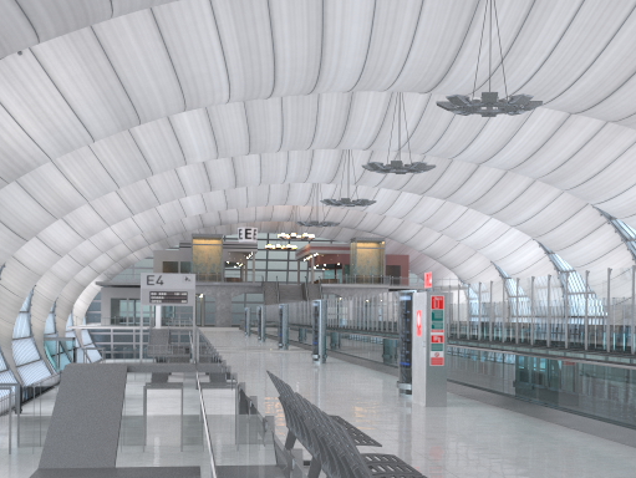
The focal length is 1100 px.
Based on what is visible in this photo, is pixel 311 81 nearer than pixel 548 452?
No

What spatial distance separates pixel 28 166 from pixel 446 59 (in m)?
18.3

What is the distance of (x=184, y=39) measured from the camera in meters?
43.7

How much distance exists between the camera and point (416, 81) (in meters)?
50.0

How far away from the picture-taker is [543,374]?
15.4m

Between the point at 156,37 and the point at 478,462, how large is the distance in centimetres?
3487

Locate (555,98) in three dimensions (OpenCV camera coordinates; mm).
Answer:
(11038, -6491, 51108)

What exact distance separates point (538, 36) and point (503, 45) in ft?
4.91

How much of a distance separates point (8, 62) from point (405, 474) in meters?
37.9

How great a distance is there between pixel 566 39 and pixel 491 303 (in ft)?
81.8

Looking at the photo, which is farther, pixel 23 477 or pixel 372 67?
pixel 372 67

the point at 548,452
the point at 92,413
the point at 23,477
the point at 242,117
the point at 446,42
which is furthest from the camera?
the point at 242,117

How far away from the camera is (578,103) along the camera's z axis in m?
51.3

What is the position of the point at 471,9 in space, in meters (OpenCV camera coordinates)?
(6.09, -9.08, 44.13)

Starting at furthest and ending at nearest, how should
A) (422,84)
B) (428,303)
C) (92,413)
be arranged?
(422,84) > (92,413) > (428,303)

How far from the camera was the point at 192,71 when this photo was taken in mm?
45669

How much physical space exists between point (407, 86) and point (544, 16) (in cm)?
840

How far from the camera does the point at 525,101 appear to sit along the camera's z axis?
132 feet

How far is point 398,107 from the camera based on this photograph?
2498 inches

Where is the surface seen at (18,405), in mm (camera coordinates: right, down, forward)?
(-13530, 7542, 50555)

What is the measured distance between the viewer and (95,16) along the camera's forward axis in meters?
31.6

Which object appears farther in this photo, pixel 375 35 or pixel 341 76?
pixel 341 76

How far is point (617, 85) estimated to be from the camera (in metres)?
48.4
